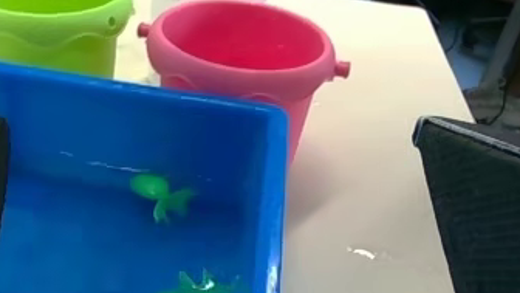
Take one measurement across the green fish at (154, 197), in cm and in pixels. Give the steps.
True span ≈ 3.3 cm
Opposite edges: (131, 187), (186, 211)
Span in the image = √((186 - 131)² + (211 - 187)²) = 60 px
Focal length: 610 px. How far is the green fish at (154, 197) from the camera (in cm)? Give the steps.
Depth = focal length · true span / span in the image = 610 · 3.3 / 60 = 33.5 cm
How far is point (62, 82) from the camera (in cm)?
32.2
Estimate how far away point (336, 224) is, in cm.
36.0
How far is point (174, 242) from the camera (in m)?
0.315
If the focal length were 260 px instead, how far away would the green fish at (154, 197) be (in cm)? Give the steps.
Depth = focal length · true span / span in the image = 260 · 3.3 / 60 = 14.3 cm
